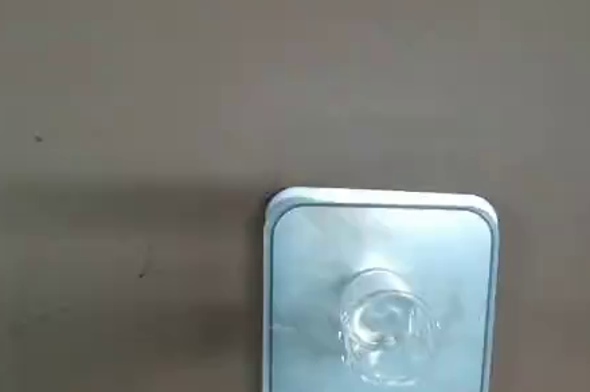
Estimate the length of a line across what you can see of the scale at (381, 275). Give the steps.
Physical span: about 14.1 cm
Edges: (264, 339), (491, 343)
Apparent span = sqrt((491 - 264)^2 + (343 - 339)^2) = 227 px
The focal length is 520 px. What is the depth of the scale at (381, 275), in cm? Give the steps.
Depth = focal length * physical span / apparent span = 520 * 14.1 / 227 = 32.3 cm
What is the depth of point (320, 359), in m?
0.319
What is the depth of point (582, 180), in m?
0.356
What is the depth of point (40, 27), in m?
0.303
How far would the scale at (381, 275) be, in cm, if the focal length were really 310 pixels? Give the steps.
Depth = focal length * physical span / apparent span = 310 * 14.1 / 227 = 19.3 cm
